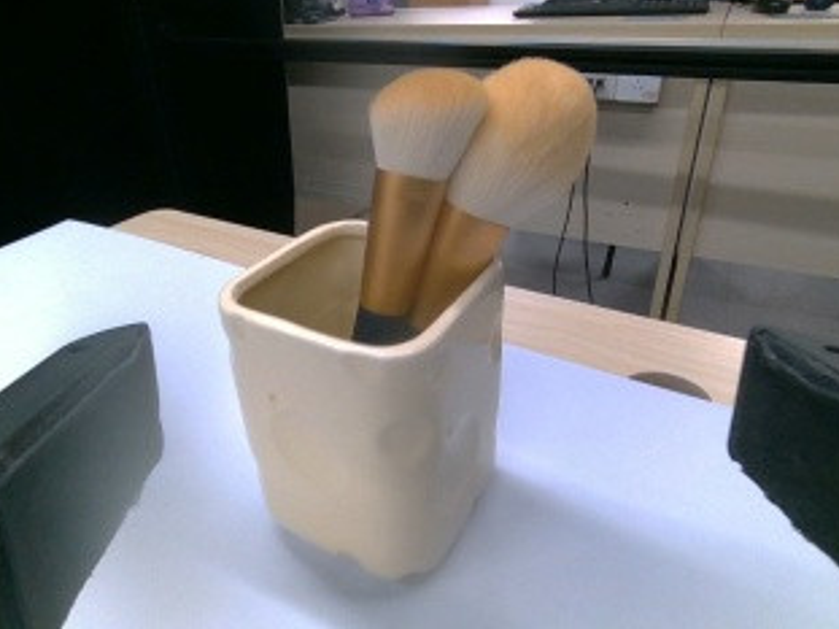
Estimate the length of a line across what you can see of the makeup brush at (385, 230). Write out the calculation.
Physical span: about 8.6 cm
Edge pixels: (353, 325), (441, 69)
Apparent span = sqrt((441 - 353)^2 + (325 - 69)^2) = 271 px
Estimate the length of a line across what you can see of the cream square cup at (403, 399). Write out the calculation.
Physical span: about 9.7 cm
Edge pixels: (238, 394), (497, 403)
Apparent span = sqrt((497 - 238)^2 + (403 - 394)^2) = 259 px
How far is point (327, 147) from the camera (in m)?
1.696
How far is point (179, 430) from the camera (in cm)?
30.2
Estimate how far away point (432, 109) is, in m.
0.168
